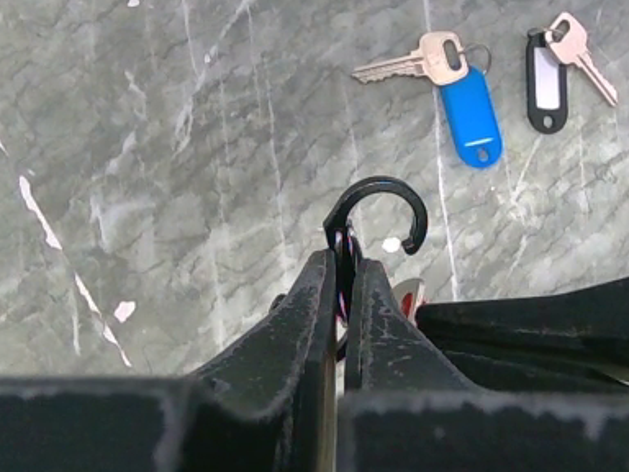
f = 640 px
From where this photo was taken, how far away is the spot at <510, 313>? (in m) -> 0.121 m.
The spot at <434, 235> farther than the spot at <397, 358> by? (in m) -> 0.197 m.
How far does the spot at <262, 241> lie from the point of view of this shot? (in m) -> 0.270 m.
In this picture, how far from the camera is the spot at <572, 346>? (in m) -> 0.110 m.
camera to the spot at <582, 356> distance pls
(in m) -> 0.111 m.
The spot at <467, 177> — depth? (in m) -> 0.288 m.
